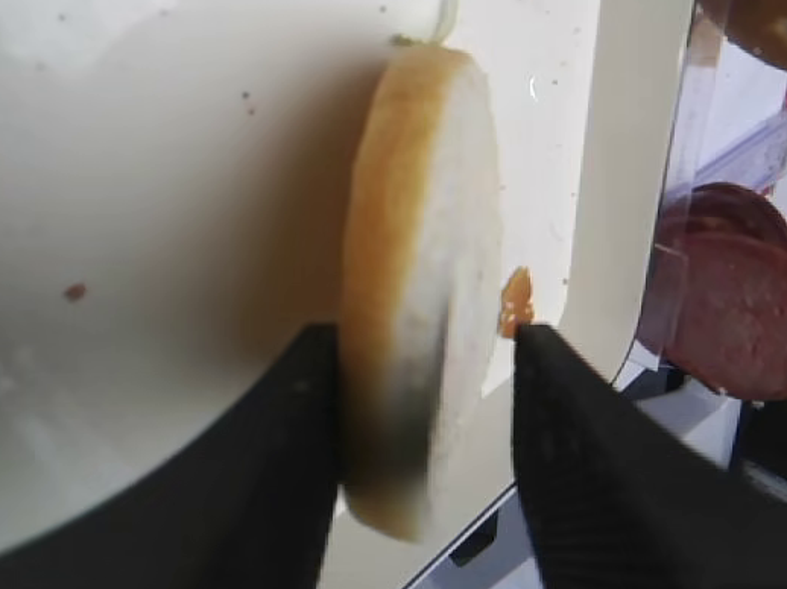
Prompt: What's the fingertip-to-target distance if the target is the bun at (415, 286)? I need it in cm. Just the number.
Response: 2.1

